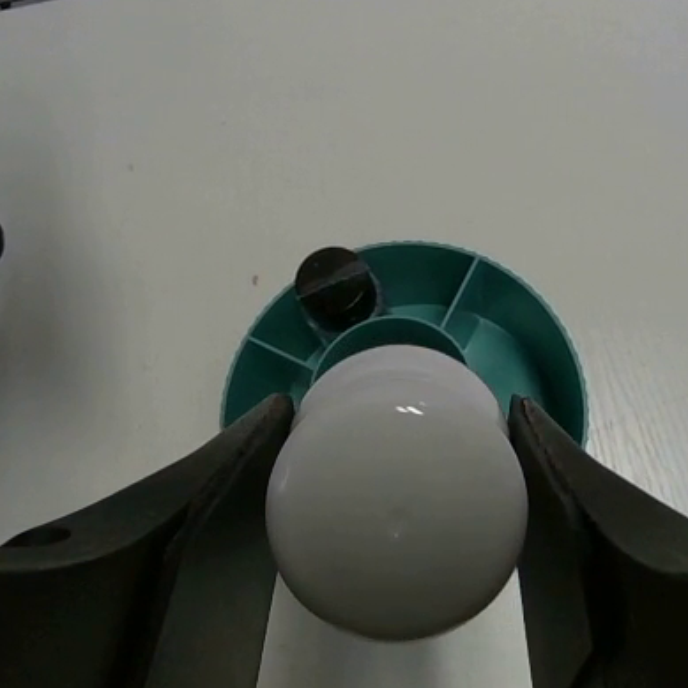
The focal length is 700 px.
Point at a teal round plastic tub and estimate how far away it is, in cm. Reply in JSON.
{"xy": [457, 305], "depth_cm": 29.9}
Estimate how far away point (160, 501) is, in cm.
8.9
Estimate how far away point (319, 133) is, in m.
0.437
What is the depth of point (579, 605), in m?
0.077
